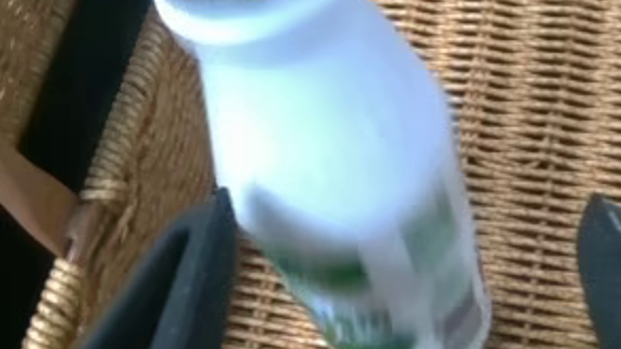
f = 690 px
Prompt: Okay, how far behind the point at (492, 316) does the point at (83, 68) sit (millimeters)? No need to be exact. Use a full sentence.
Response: The depth gap between the point at (492, 316) and the farther point at (83, 68) is 69 mm.

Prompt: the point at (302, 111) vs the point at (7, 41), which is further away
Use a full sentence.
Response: As for the point at (302, 111) and the point at (7, 41), the farther away is the point at (7, 41).

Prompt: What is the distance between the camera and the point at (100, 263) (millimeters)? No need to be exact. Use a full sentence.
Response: The distance between the lens and the point at (100, 263) is 186 mm.

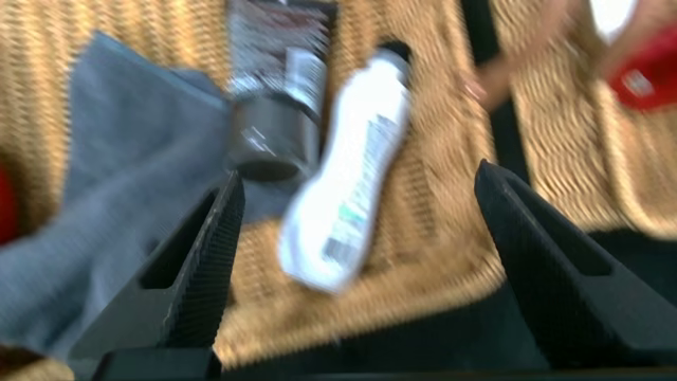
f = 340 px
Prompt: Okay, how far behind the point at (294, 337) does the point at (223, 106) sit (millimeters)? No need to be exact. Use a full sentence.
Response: The depth gap between the point at (294, 337) and the farther point at (223, 106) is 44 mm.

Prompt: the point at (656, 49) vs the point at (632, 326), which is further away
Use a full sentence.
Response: As for the point at (656, 49) and the point at (632, 326), the farther away is the point at (656, 49).

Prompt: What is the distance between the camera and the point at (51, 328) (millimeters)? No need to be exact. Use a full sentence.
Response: The distance between the lens and the point at (51, 328) is 164 mm.

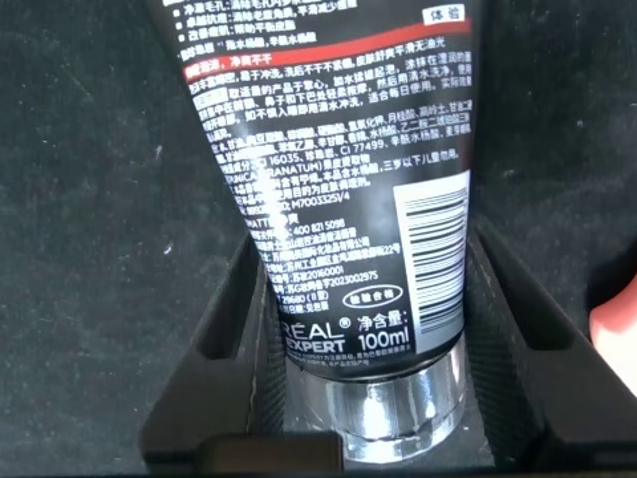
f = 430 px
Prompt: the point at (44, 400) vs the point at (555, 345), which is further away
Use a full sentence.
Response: As for the point at (44, 400) and the point at (555, 345), the farther away is the point at (44, 400).

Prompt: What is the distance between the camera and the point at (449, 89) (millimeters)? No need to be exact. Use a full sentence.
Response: The distance between the lens and the point at (449, 89) is 73 mm.

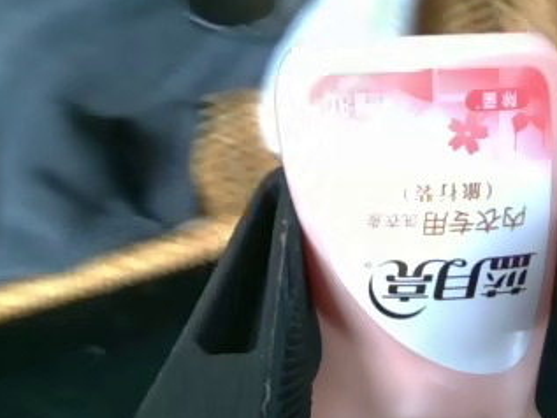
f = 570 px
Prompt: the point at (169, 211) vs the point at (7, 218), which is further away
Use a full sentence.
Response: As for the point at (169, 211) and the point at (7, 218), the farther away is the point at (169, 211).

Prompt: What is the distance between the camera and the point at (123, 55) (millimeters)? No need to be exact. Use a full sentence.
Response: The distance between the lens and the point at (123, 55) is 197 mm.

